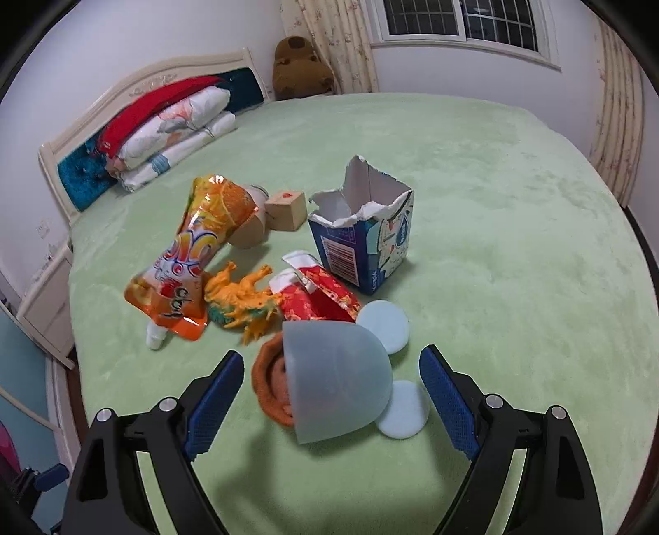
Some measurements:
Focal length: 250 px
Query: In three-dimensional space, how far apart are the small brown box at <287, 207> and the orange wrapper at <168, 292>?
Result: 0.147m
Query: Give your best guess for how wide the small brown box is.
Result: 0.046m
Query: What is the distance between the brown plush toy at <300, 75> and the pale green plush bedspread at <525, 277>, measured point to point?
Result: 2.277m
